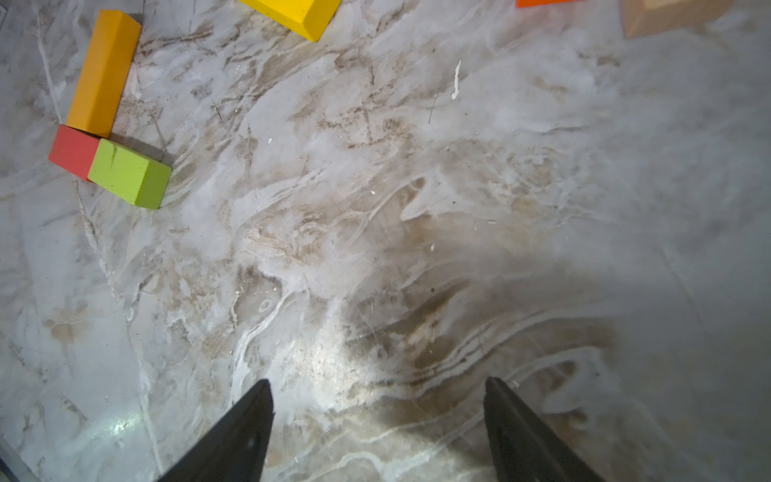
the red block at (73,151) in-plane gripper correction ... 236mm to the left, 52mm up
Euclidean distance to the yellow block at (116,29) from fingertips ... 305mm
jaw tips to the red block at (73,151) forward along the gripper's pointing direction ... 148mm
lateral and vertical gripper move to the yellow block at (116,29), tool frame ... 203mm to the left, 130mm up
